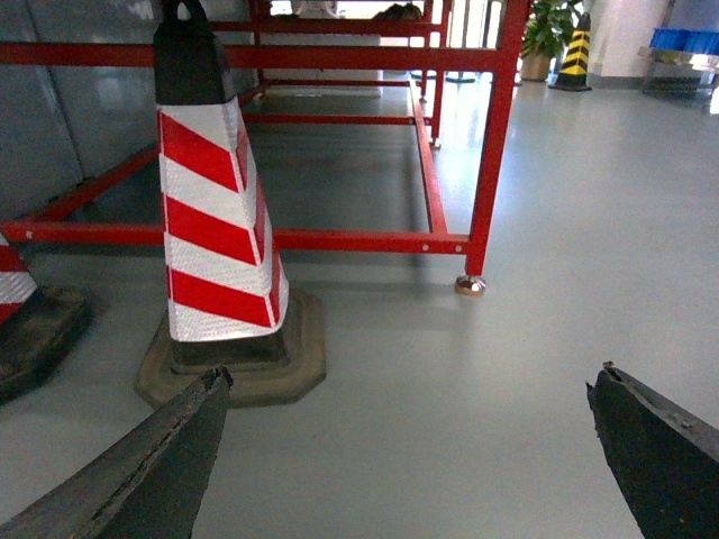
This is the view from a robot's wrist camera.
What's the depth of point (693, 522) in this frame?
roughly 7.1 centimeters
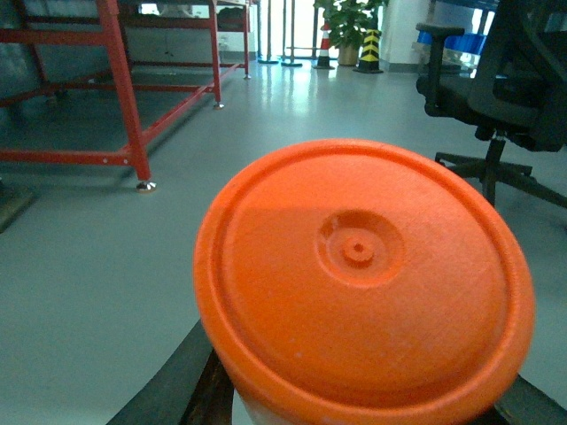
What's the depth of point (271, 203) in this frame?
roughly 6.3 centimeters
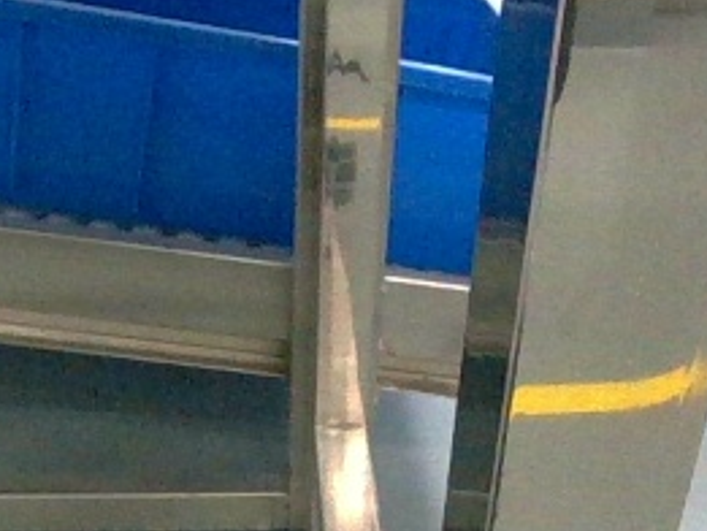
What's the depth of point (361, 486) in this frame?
roughly 74.3 centimeters
